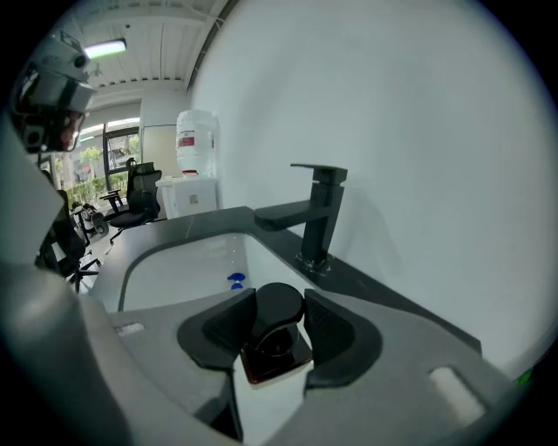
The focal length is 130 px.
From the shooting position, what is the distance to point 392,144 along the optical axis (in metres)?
0.154

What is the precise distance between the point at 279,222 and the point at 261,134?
1.321 ft

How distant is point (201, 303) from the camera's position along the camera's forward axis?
67 mm

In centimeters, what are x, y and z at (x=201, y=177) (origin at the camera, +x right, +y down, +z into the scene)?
(-53.6, -31.9, 77.7)

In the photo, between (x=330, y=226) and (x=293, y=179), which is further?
(x=293, y=179)

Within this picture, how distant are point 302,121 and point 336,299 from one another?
14.07 inches

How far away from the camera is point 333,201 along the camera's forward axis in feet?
0.637

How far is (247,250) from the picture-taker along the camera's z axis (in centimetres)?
36.1

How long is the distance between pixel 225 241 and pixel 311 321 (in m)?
0.317

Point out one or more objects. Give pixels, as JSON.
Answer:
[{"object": "dark-capped brown bottle", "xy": [277, 348]}]

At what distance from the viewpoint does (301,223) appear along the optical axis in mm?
161

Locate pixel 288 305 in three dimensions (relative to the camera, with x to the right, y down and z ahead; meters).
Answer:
(0.005, 0.067, 0.098)

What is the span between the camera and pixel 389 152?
0.534 ft

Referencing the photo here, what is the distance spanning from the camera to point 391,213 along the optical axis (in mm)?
184

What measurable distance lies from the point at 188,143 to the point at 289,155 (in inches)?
29.83

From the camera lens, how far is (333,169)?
0.167 metres

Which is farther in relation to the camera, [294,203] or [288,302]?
[294,203]

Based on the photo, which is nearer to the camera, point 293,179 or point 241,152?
point 293,179
